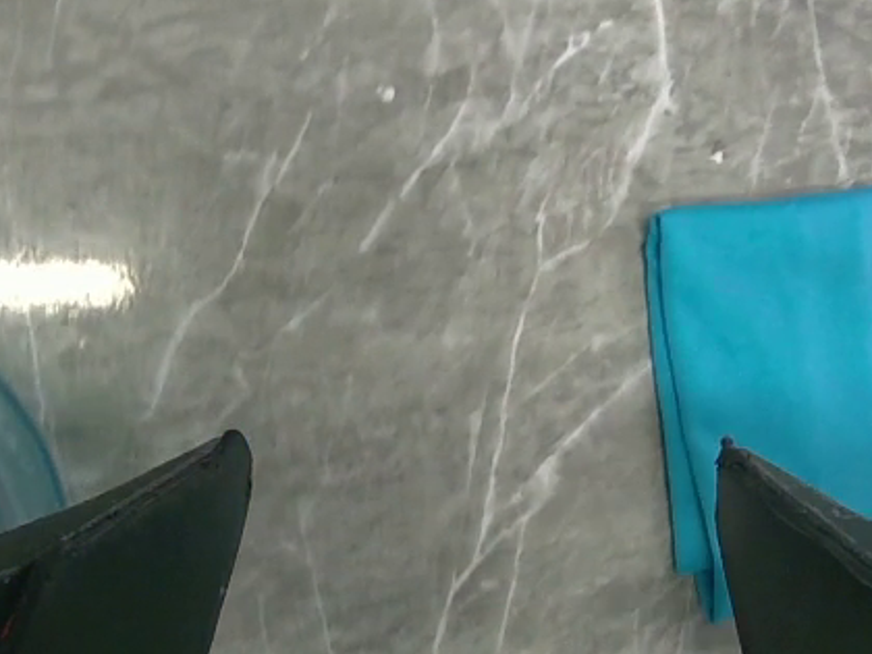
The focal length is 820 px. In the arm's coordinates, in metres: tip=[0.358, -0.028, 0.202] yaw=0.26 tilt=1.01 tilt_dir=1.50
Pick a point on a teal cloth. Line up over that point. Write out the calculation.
Teal cloth: pixel (816, 329)
Spot straight below the gripper: (276, 426)
Error right in the picture: about 0.276 m
Error up in the picture: about 0.052 m
Picture right, in the arm's axes = (cos(yaw), sin(yaw)) = (cos(0.26), sin(0.26)) = (0.966, 0.257)
Picture up, in the arm's axes = (-sin(yaw), cos(yaw)) = (-0.257, 0.966)
Move = error right * picture right + error up * picture up = 0.276 * (0.966, 0.257) + 0.052 * (-0.257, 0.966) = (0.253, 0.121) m
Target = tip + move = (0.358, -0.028) + (0.253, 0.121) = (0.611, 0.093) m
Distance to move = sqrt(0.253^2 + 0.121^2) = 0.280 m
Lined up already (within 0.02 m)? 0.280 >= 0.02, so no
